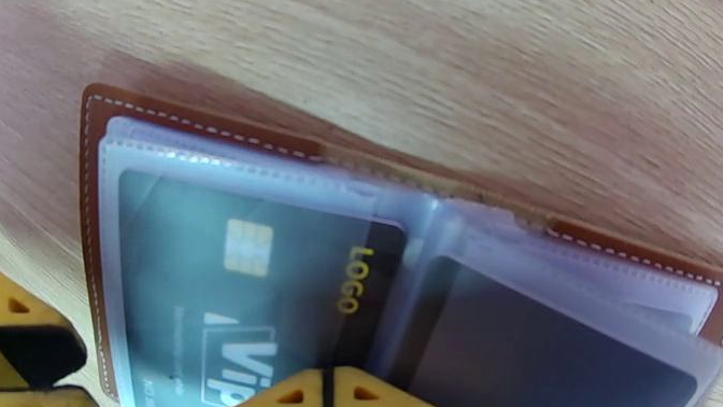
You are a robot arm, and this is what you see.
estimated depth of the dark credit card at (250, 291)	0.084 m
L/R of the card holder at (680, 293) w.r.t. gripper	right
left-right and up-down from the tool axis to the dark credit card at (250, 291)	0.017 m left, then 0.024 m up
the card holder at (680, 293) z distance from camera	0.062 m
gripper-frame up/down to the card holder at (680, 293)	0.035 m up
